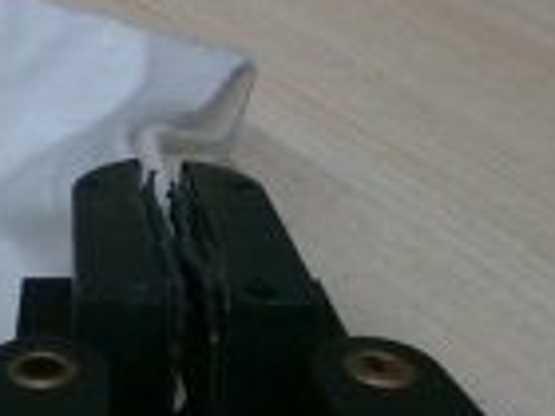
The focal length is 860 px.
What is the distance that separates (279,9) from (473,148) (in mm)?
53

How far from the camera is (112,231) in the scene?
0.09m

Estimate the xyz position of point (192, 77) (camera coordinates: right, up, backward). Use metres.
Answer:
(-0.015, 0.023, -0.152)

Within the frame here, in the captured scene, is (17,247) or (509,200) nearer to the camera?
(17,247)

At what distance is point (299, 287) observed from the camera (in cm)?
8.0

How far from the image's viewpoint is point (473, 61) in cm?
19.5

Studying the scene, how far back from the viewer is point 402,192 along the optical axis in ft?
0.59

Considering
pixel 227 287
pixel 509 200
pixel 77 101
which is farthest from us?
pixel 509 200

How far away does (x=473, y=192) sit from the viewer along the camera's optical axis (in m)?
0.18

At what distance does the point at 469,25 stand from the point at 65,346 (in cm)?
14.9

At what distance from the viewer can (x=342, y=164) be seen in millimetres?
182

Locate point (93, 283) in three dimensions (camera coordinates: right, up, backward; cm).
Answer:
(-1.7, -0.7, -7.7)

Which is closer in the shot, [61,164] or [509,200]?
[61,164]

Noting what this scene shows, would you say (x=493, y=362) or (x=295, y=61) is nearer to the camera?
(x=493, y=362)

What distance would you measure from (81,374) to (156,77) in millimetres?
95

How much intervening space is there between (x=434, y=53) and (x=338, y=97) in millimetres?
23

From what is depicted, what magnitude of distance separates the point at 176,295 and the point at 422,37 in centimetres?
12.6

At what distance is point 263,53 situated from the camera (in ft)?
0.64

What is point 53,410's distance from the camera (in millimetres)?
64

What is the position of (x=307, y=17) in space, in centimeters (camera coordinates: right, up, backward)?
(0.6, 4.3, -19.9)

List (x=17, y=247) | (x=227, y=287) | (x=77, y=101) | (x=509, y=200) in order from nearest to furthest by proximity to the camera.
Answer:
1. (x=227, y=287)
2. (x=17, y=247)
3. (x=77, y=101)
4. (x=509, y=200)

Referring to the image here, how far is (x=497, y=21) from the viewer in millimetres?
200
